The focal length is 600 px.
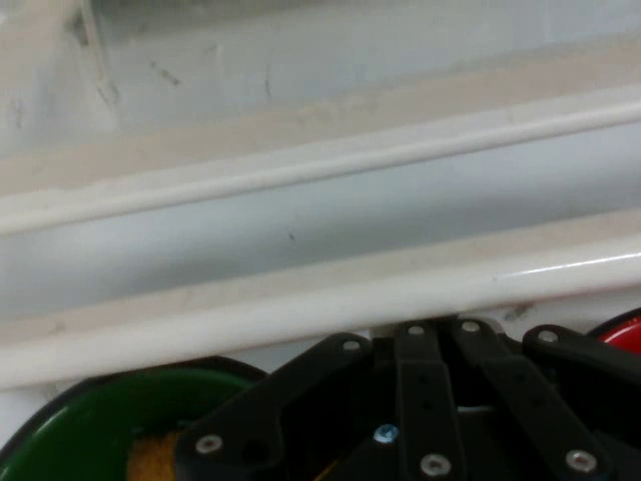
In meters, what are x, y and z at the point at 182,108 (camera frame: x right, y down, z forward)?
(-0.076, -0.072, 0.335)

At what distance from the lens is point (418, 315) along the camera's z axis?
0.158 m

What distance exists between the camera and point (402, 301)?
157 mm

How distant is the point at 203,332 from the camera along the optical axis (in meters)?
0.153

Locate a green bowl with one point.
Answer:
(86,421)

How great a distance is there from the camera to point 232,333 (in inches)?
5.99

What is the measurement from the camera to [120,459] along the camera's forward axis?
0.731 ft

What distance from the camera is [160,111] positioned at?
335mm

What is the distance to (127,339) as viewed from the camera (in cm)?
15.4

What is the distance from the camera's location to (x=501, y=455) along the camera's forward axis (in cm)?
10.5

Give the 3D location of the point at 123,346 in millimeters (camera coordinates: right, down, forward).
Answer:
(-50, 27, 155)
